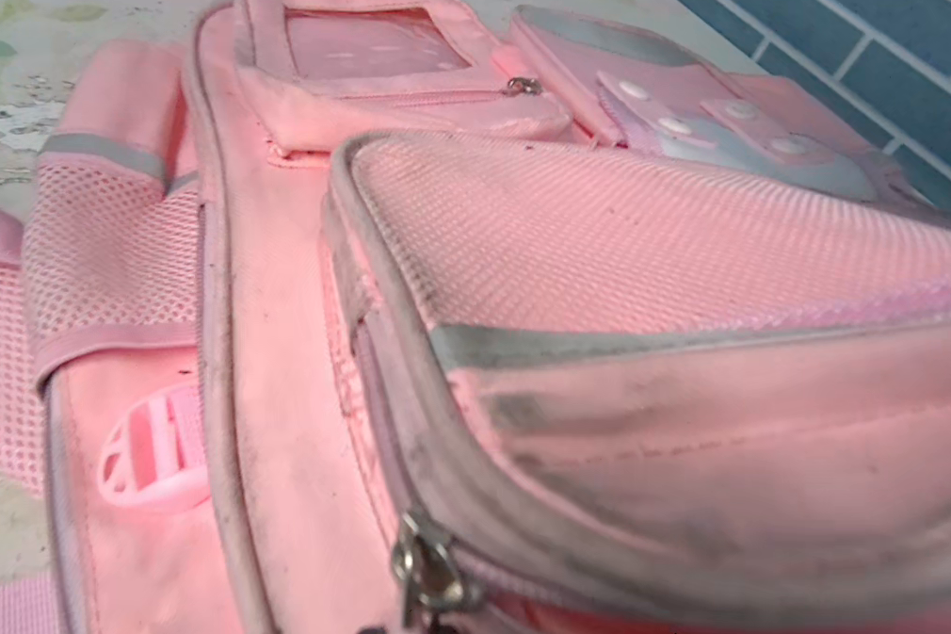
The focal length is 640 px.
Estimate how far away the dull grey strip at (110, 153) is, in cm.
22.7
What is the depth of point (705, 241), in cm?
15.0
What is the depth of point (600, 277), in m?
0.142
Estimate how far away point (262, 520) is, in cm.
12.8
